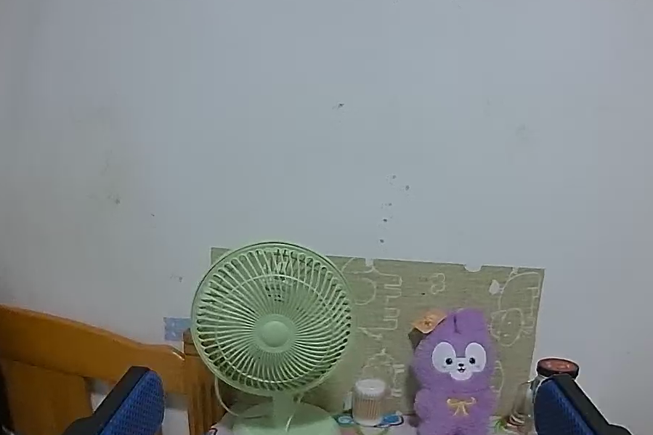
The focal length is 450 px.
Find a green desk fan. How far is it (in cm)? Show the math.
Pixel: (271, 306)
Endpoints: (193, 340), (341, 357)
Apparent size = sqrt((341 - 193)**2 + (357 - 340)**2) = 149 px
Real size ~ 19.9 cm
Distance from the camera = focal length * real size / apparent size = 450 * 19.9 / 149 = 60.1 cm
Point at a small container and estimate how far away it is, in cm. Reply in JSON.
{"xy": [368, 412], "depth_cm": 72.9}
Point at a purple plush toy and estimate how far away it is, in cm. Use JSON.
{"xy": [452, 362], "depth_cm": 68.5}
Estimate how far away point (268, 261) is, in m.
0.55
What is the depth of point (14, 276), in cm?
76.1
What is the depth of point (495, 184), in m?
0.74
